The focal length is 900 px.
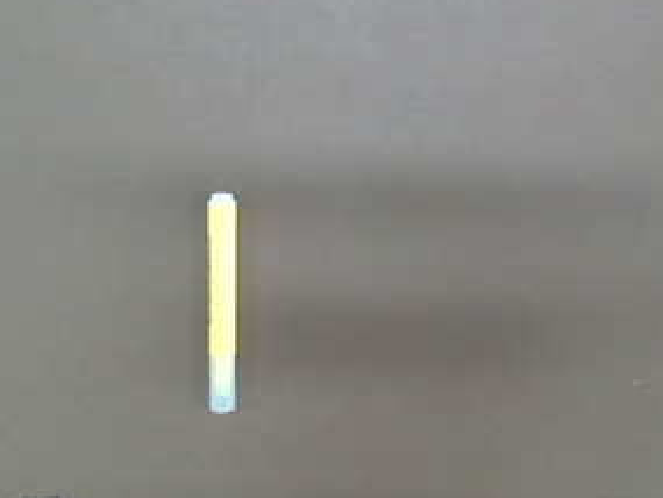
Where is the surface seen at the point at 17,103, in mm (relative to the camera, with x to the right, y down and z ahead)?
(-182, -85, 534)

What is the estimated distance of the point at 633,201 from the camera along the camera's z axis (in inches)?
20.80

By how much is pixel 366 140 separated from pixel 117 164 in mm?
147

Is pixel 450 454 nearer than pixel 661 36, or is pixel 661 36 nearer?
pixel 661 36

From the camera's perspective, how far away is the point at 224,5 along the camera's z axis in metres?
0.517

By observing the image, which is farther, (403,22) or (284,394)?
(284,394)

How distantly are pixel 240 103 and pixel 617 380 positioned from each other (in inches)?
11.19

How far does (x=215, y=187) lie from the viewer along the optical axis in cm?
53.8

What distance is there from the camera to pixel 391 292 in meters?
0.546

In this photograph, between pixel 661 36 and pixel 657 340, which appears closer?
pixel 661 36

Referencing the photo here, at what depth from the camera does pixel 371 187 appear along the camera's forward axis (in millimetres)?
534

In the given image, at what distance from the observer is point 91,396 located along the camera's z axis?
0.567 m

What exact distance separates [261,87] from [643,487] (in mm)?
343

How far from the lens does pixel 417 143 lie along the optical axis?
52.8 cm

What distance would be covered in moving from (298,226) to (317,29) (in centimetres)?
11.7

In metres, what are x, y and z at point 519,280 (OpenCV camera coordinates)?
(0.114, 0.019, 0.541)

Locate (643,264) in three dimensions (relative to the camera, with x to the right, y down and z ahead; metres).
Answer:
(0.189, 0.009, 0.536)

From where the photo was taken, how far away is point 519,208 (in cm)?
53.3

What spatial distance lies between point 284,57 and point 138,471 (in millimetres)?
270

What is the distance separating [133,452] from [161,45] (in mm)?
249

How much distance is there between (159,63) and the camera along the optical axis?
525mm
